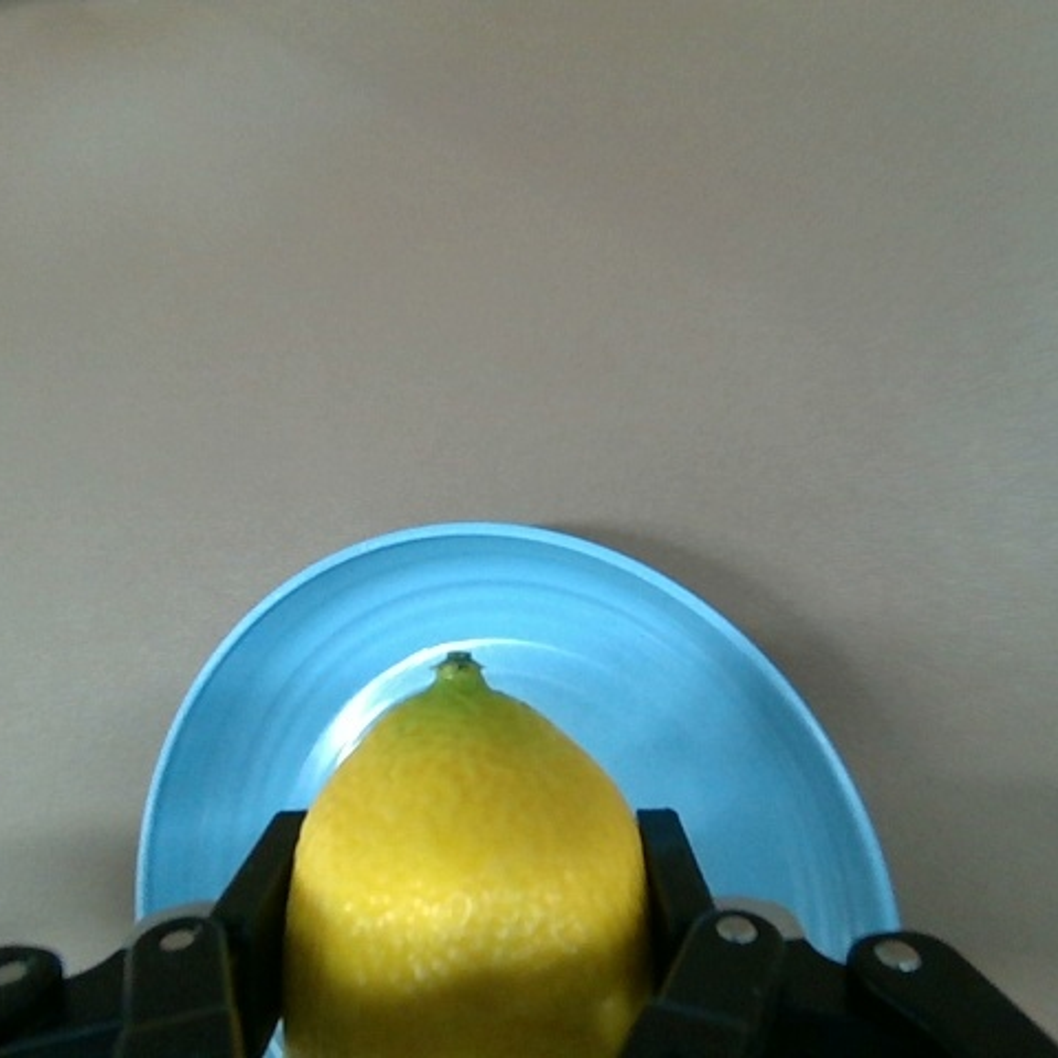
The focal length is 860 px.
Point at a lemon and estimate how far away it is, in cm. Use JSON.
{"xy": [468, 915], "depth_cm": 11.4}
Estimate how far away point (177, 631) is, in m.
0.271
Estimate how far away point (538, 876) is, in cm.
11.9
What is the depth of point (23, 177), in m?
0.306
